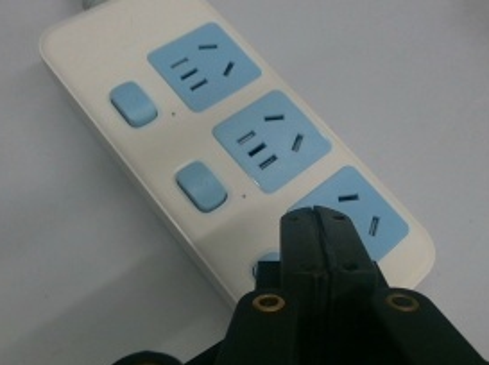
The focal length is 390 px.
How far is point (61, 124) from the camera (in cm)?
16.9
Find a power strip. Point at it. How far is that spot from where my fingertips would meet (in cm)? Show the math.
Where the fingertips would meet: at (309, 240), depth ~ 11.4 cm
Power strip: at (235, 156), depth ~ 14.2 cm
Ahead = object depth - fingertip depth = 14.2 - 11.4 = 2.8 cm
Right of the fingertips ~ -2.4 cm
Down from the fingertips ~ -2.9 cm
Total distance = sqrt(ahead**2 + right**2 + down**2) = sqrt(2.8**2 + (-2.4)**2 + (-2.9)**2) = 4.7 cm
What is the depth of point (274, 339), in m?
0.06
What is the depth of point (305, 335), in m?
0.08
